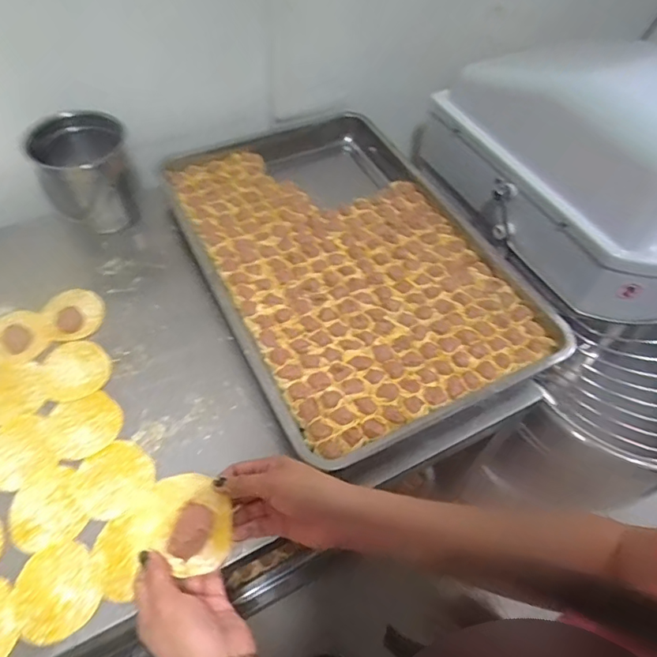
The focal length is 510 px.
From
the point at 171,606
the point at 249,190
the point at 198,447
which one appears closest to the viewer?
the point at 171,606

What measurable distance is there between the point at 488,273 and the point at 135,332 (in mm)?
493

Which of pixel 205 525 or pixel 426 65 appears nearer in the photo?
pixel 205 525

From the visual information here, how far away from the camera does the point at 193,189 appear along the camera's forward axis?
2.618 feet

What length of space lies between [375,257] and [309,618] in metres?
0.98

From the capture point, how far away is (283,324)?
658mm

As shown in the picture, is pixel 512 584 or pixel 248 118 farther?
pixel 248 118

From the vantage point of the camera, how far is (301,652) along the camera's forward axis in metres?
1.23

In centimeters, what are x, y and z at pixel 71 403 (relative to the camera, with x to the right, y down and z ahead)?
(-30.8, 8.9, 60.5)

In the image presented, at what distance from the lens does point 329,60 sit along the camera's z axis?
124.1cm

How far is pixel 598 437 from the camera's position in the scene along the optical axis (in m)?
0.79

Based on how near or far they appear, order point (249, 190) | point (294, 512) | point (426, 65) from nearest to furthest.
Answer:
point (294, 512) < point (249, 190) < point (426, 65)

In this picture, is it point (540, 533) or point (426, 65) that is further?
point (426, 65)

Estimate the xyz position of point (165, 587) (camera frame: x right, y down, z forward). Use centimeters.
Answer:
(-12.0, 19.1, 37.3)

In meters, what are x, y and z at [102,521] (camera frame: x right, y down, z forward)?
(-0.236, 0.202, 0.528)

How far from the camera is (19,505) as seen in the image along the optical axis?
53.2cm

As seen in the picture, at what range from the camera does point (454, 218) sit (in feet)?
2.54

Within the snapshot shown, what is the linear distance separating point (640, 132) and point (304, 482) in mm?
725

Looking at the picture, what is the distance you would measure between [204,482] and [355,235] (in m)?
0.45

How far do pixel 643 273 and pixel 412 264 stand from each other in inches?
12.28

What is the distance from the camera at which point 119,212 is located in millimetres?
774

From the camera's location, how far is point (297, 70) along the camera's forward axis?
1314 mm

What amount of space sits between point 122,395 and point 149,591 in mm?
289
